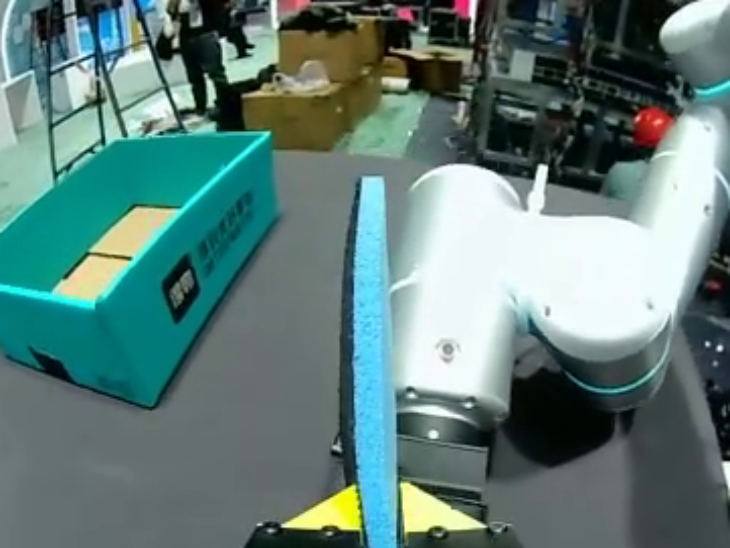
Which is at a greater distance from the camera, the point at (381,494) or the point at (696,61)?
The point at (696,61).
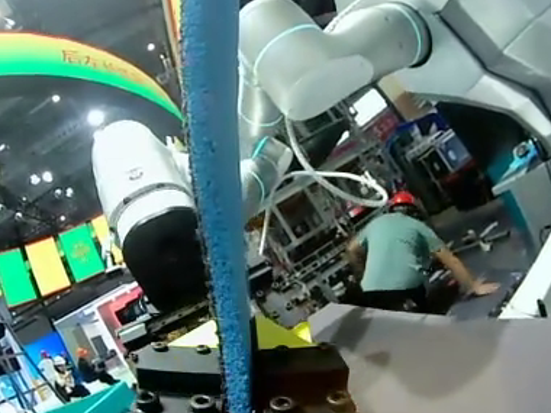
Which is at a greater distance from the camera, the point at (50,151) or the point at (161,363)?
The point at (50,151).
